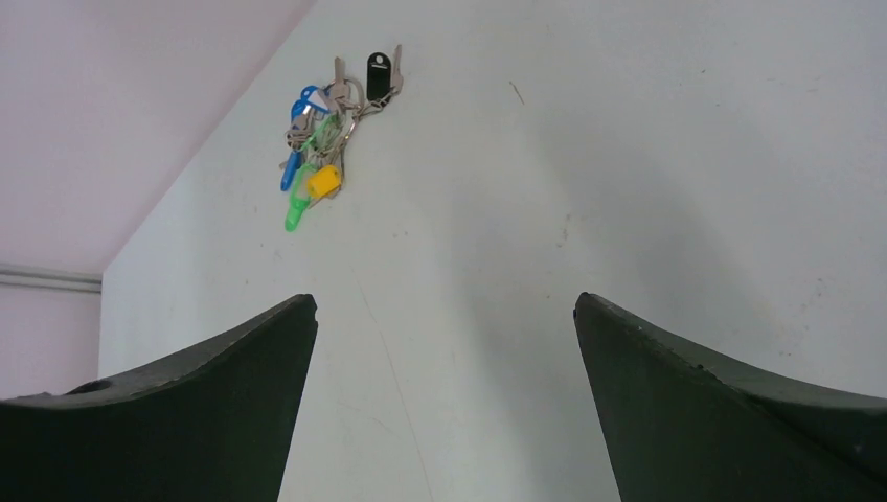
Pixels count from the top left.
do i go right to grab the yellow tag? Write 1 for yes and 0 for no.
Answer:
0
gripper pushed 0.5 meters where it points... still short of the yellow tag? Write 1 for yes and 0 for no.
Answer:
0
